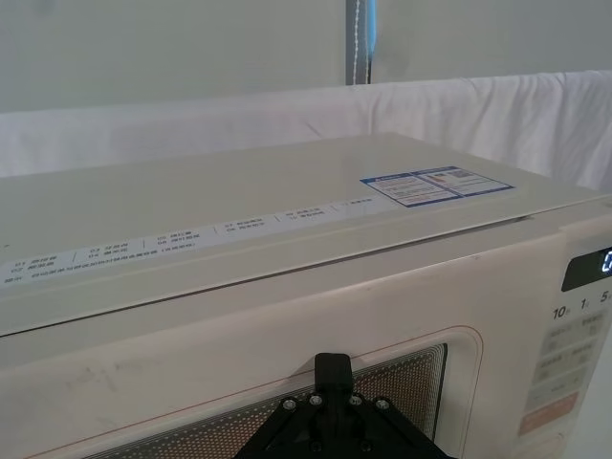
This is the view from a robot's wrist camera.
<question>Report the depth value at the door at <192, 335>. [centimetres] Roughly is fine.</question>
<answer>~16 centimetres.</answer>
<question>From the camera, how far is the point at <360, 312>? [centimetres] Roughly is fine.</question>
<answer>~18 centimetres.</answer>
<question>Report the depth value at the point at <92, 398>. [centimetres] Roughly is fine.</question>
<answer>~15 centimetres.</answer>
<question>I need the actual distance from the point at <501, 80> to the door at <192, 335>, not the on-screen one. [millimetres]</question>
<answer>~628 millimetres.</answer>
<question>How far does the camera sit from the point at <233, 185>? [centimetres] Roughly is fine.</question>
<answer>~30 centimetres.</answer>
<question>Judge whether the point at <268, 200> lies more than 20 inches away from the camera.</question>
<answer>No.</answer>
